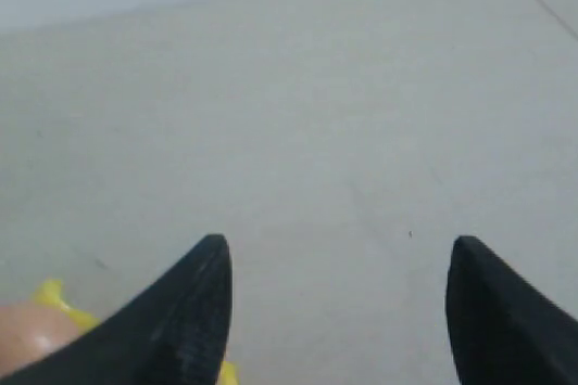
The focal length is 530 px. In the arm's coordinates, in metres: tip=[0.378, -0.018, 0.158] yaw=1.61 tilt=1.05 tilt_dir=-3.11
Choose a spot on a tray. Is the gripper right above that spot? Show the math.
Tray: pixel (53, 299)
Where the gripper would land: below the picture
Error right in the picture ≈ -0.130 m
Error up in the picture ≈ 0.047 m
Picture right, in the arm's axes = (cos(yaw), sin(yaw)) = (cos(1.61), sin(1.61)) = (-0.039, 0.999)
Picture up, in the arm's axes = (-sin(yaw), cos(yaw)) = (-0.999, -0.039)
Move = error right · picture right + error up · picture up = -0.130 · (-0.039, 0.999) + 0.047 · (-0.999, -0.039) = (-0.042, -0.132) m
Goal = tip + move = (0.378, -0.018) + (-0.042, -0.132) = (0.336, -0.150) m
Length of the move = √((-0.042)² + (-0.132)²) = 0.139 m
Lined up (within 0.02 m)? 0.139 ≥ 0.02, so no
